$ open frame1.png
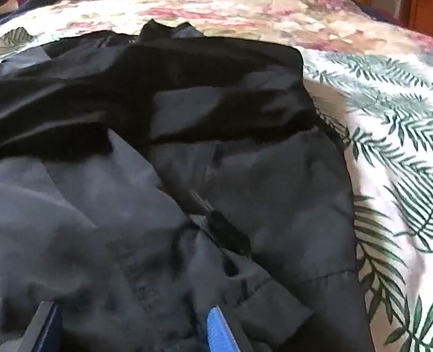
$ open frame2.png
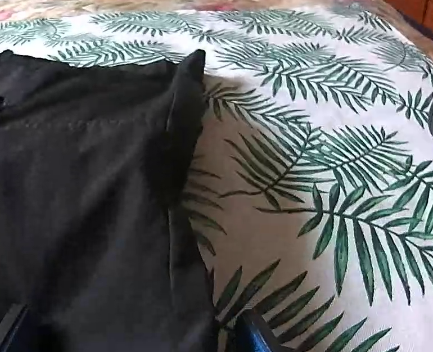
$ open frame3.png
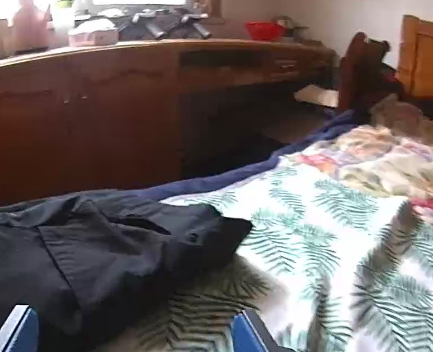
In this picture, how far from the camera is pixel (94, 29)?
98.9cm
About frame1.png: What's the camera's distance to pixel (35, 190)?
17.7cm
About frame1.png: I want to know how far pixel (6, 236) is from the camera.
13.6cm
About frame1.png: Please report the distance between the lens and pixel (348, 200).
21.3cm
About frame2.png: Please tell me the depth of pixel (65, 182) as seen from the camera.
14.4cm
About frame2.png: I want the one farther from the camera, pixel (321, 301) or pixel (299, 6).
pixel (299, 6)
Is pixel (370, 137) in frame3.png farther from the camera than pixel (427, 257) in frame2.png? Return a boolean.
true
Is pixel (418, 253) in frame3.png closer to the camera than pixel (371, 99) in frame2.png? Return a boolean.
false
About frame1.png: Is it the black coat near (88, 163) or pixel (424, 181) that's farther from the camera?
pixel (424, 181)
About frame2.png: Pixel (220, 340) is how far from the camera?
12.9cm
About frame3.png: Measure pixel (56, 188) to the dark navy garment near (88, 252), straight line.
66.6cm
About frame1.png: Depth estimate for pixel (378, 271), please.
18.5cm
